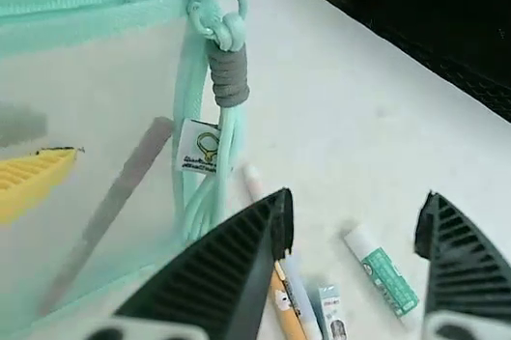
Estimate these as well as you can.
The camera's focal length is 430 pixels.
* **farther item, the small white tag vs the orange pencil:** The orange pencil
* **estimated 3D distance, the white-and-green glue stick at (382,270) to the small white tag at (200,153):** 7.1 inches
* **the white-and-green glue stick width across:** 0.8 inches
